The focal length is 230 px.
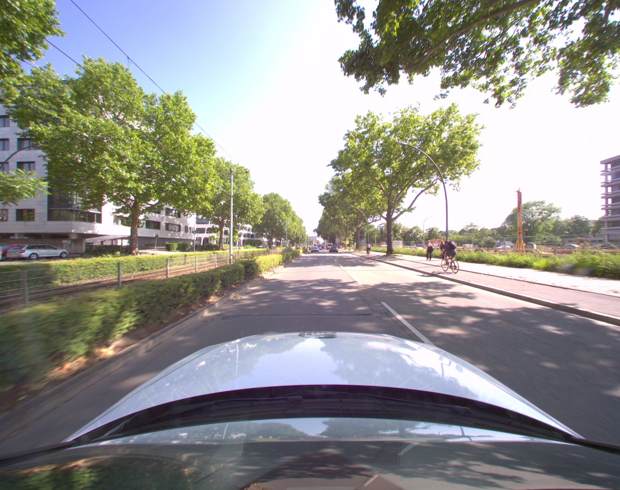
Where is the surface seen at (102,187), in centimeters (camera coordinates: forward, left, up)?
(2229, 2039, 533)

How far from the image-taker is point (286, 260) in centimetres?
2059

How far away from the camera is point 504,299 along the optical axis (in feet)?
21.9

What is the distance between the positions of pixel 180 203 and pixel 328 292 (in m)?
24.9

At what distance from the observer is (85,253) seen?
25.3 m

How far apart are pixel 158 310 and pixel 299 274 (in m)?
8.97

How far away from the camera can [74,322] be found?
8.93 feet

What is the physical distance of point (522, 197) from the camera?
6248 centimetres

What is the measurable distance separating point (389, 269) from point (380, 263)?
18.7ft

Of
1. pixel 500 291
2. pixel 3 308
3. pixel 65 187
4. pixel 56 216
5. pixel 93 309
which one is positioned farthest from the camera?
pixel 56 216

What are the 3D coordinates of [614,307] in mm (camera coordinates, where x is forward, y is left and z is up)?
(5326, -6881, -1444)

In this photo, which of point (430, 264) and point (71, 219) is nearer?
point (430, 264)

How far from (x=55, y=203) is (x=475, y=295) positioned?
160ft

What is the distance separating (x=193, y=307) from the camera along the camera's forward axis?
5.53m

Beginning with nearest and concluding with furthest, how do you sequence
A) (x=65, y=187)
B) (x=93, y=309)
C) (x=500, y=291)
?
(x=93, y=309) → (x=500, y=291) → (x=65, y=187)

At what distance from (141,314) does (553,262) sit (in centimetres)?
1662

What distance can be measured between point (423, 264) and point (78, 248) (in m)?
36.3

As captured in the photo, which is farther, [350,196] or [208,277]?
[350,196]

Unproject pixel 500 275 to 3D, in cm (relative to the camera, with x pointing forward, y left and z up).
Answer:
(1046, -842, -143)

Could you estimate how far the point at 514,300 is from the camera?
6.60 metres

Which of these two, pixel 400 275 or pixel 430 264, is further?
pixel 430 264

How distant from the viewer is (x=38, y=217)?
32.2 metres

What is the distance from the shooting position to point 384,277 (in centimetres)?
1110
